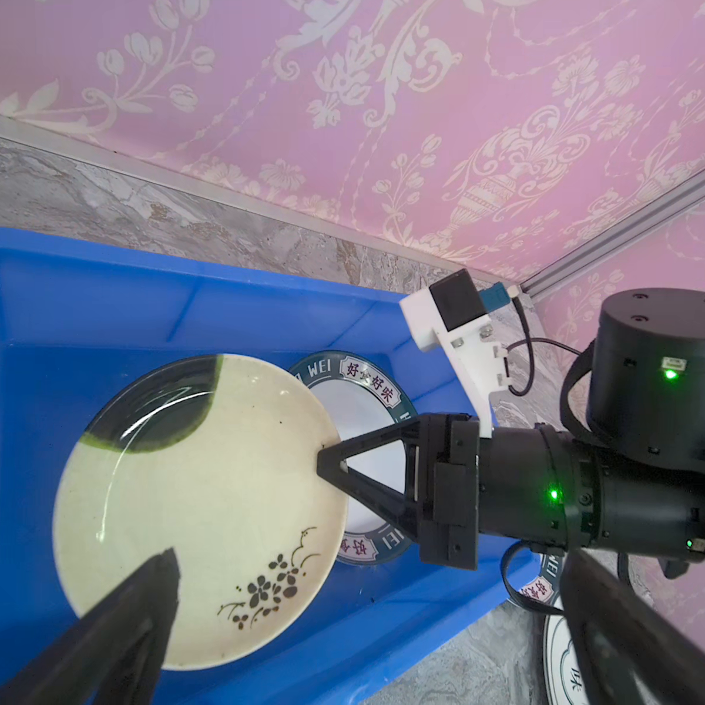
**Question:** For someone facing the lens head-on, which arm, left or right, could reach the plate seen at <191, 461> without crossing their body? Format: JSON
**Answer:** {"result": "right"}

**Question:** Suppose the plate seen at <191, 461> and a cup placed at the exact middle of the image trade positions. Which way does the cup travel, right or left? Format: JSON
**Answer:** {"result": "left"}

